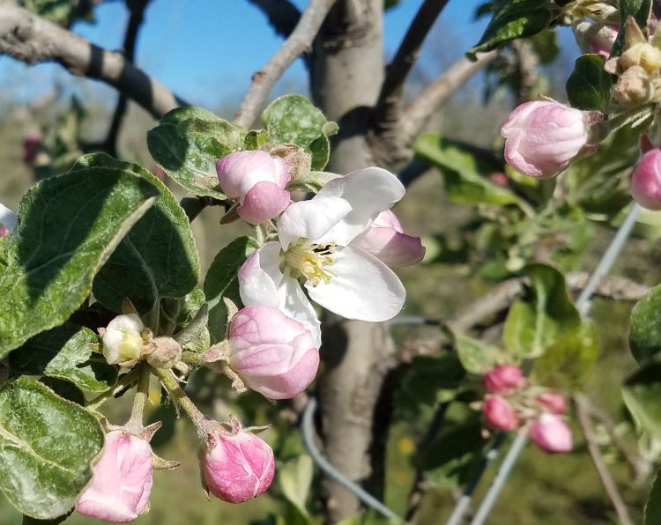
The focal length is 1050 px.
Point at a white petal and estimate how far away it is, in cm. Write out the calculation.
Location: (360, 287)
Opposite edges: (308, 281), (404, 298)
Span in pixels = sqrt((404 - 308)^2 + (298 - 281)^2) = 97 px
Physical span: about 2.3 cm
Depth = focal length * physical span / span in pixels = 1050 * 2.3 / 97 = 24.9 cm
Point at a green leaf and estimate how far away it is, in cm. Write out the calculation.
Location: (147, 250)
Opposite edges: (138, 166), (152, 308)
Span in pixels = sqrt((152 - 138)^2 + (308 - 166)^2) = 143 px
Physical span: about 3.2 cm
Depth = focal length * physical span / span in pixels = 1050 * 3.2 / 143 = 23.5 cm
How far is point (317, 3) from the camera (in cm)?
29.2
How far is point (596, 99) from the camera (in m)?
0.255
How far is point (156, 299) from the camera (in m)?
0.233
